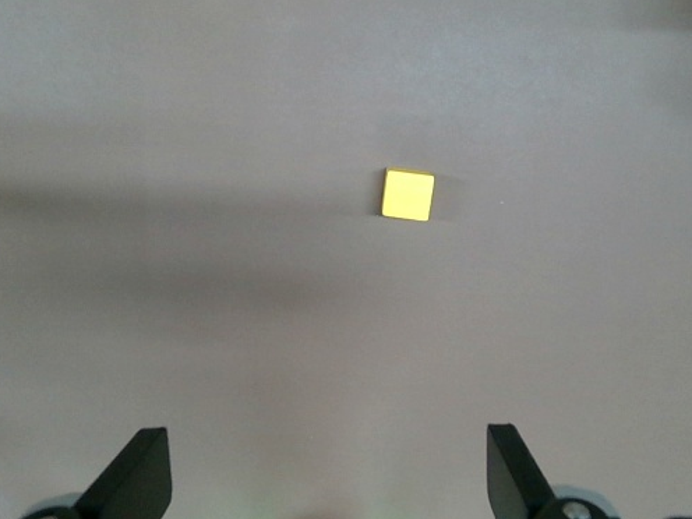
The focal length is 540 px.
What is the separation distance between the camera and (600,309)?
0.634 m

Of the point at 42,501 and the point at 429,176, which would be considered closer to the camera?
the point at 429,176

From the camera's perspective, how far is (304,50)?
1.906 ft

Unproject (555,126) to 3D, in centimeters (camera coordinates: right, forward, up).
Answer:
(23.3, 58.5, 14.8)

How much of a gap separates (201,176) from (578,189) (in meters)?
0.430

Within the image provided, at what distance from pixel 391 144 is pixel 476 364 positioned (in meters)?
0.286

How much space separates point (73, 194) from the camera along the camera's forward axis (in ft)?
2.078

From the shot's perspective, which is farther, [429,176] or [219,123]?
[219,123]

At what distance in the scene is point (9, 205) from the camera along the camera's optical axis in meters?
0.640

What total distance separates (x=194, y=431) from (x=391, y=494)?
10.48 inches

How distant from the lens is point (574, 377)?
656 mm

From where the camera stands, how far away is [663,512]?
69.6 centimetres

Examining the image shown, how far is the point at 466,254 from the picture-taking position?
626mm

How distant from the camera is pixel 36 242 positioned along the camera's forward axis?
0.649 meters

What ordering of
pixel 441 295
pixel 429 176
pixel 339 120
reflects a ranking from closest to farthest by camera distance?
pixel 429 176 < pixel 339 120 < pixel 441 295

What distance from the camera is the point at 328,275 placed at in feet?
2.104

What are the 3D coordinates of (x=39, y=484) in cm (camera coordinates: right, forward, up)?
(-40.4, 73.2, -29.7)

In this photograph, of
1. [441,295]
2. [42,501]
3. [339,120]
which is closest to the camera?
[339,120]

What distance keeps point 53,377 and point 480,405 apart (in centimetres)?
53.5

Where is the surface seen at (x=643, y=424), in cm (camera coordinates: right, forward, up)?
(37.4, 66.7, -20.7)

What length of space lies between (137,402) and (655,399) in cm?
64.7

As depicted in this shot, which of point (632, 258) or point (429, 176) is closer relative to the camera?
point (429, 176)

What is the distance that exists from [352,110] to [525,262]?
26.6 cm
